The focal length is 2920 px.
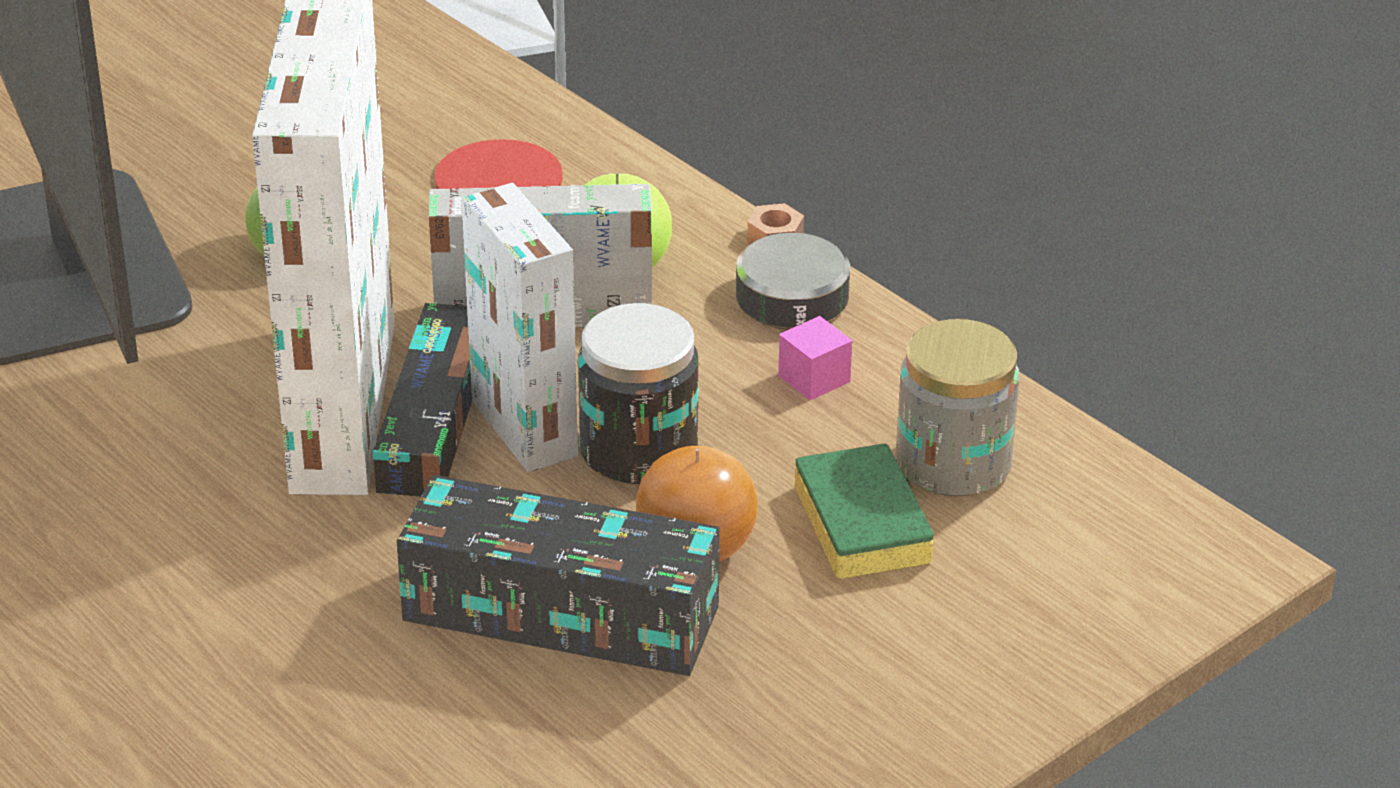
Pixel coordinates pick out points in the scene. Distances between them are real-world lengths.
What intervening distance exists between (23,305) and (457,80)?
0.454m

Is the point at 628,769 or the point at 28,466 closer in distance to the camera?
the point at 628,769

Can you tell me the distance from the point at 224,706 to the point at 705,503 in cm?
33.4

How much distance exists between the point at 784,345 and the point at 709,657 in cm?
30.4

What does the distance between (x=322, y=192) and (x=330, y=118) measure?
0.048 m

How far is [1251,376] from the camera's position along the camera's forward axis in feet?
10.529

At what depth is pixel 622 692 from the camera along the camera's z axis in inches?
72.99

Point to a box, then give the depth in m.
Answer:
(326, 241), 1.882 m

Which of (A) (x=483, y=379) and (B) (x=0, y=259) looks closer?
(A) (x=483, y=379)

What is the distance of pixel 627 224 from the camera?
83.21 inches

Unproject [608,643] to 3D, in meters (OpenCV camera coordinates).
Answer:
(-0.059, 0.160, 1.867)

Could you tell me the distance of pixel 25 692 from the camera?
6.072 feet

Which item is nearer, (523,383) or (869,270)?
(523,383)

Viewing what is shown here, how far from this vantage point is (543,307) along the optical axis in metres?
1.953

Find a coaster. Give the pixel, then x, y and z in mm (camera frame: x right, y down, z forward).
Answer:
(498, 166), at (-161, -182, 2335)

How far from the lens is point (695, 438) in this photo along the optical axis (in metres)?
2.026

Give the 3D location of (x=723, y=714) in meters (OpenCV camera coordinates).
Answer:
(0.015, 0.202, 1.838)

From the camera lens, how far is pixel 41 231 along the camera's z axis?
2.247 m

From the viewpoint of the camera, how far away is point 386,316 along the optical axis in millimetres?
2114
